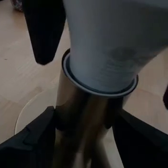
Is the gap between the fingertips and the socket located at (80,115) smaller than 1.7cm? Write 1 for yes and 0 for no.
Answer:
0
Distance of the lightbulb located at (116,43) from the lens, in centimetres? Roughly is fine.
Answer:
5
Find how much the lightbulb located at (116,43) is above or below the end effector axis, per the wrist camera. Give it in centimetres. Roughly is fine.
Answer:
5 up
